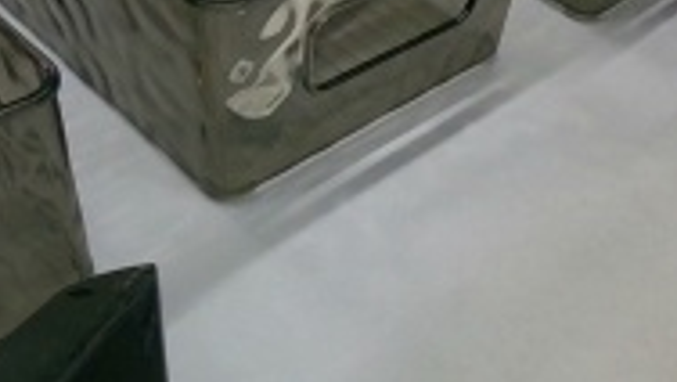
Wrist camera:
Input: The spot at (523, 174) is how far from the camera in cm?
Output: 28.8cm.
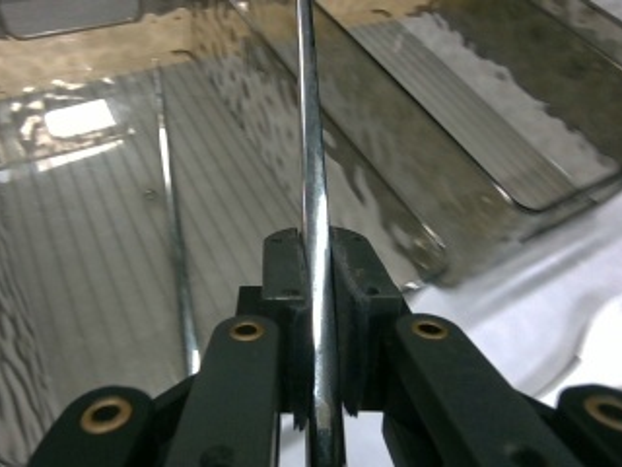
Input: The spot at (512, 308) is how far from the camera in cm?
Output: 24.6cm.
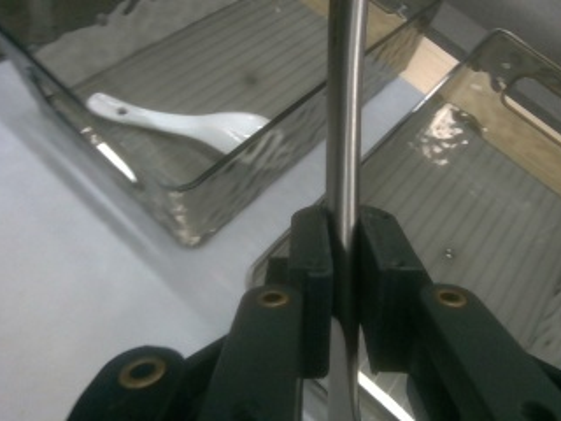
Input: The spot at (163, 111) is how far from the camera in cm?
Output: 27.5cm.
